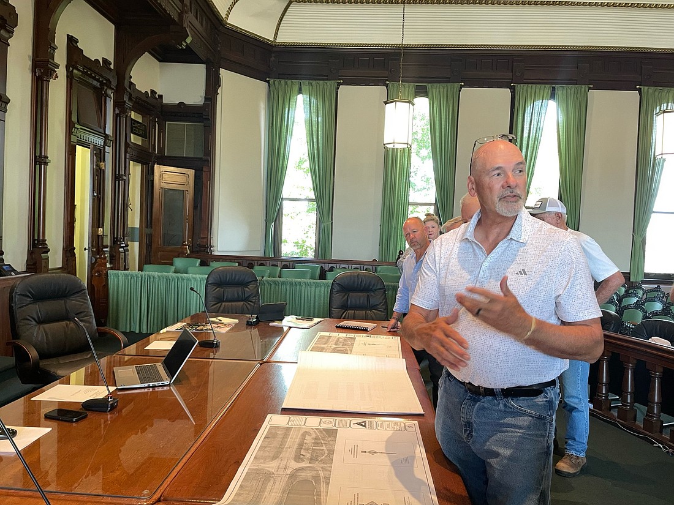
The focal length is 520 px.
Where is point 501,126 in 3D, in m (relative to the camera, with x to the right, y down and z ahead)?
(3.04, -2.33, 9.61)

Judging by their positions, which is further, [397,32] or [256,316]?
[397,32]

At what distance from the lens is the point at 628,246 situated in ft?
31.3

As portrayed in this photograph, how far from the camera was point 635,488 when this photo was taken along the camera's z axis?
2.80 m

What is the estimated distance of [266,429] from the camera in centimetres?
154

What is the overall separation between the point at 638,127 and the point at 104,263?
923 centimetres

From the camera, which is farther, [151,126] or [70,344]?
[151,126]

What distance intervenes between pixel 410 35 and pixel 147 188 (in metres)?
5.48

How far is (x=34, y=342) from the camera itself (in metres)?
3.14

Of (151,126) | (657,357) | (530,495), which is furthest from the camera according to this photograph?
(151,126)

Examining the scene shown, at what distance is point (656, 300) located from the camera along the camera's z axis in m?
6.09

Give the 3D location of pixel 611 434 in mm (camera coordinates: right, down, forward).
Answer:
(1850, 1225, 3502)

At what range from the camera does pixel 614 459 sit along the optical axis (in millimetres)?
3135

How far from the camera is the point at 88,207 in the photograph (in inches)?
279

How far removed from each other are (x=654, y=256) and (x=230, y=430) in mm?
10207

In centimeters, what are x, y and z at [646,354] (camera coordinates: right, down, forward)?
(190, 63, 319)

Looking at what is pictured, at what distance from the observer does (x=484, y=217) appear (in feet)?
4.97

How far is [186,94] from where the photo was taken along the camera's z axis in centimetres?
912

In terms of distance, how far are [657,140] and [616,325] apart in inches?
168

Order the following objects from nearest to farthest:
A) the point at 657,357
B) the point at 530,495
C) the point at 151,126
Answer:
1. the point at 530,495
2. the point at 657,357
3. the point at 151,126

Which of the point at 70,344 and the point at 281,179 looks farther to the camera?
the point at 281,179

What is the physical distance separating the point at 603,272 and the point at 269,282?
3.67 meters

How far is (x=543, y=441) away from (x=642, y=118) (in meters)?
9.91
